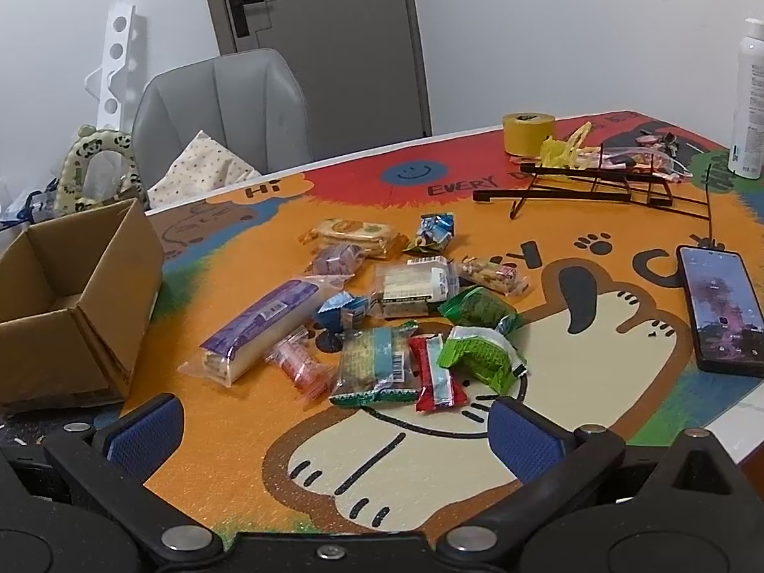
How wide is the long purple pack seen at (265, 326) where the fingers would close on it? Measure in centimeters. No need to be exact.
4 cm
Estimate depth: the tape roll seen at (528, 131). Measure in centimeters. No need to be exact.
62 cm
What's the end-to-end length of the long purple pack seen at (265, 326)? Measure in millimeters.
133 mm
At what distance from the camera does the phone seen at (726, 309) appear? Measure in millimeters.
303 mm
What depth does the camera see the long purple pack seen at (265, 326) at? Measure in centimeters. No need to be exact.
38 cm
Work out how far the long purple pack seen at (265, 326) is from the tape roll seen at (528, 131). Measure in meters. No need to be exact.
0.47 m
